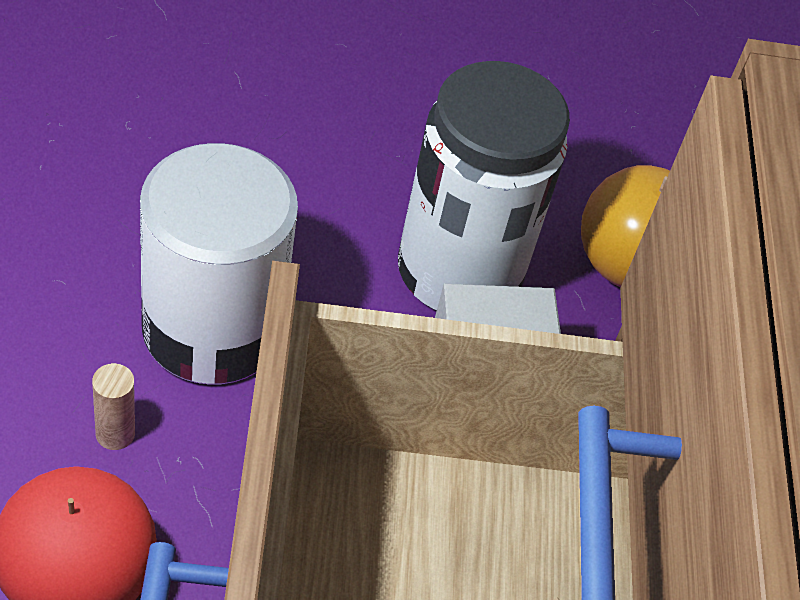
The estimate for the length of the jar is 11.8 cm.
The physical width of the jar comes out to 6.9 cm.
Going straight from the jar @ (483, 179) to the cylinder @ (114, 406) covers 20.8 cm.
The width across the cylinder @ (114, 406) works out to 1.9 cm.
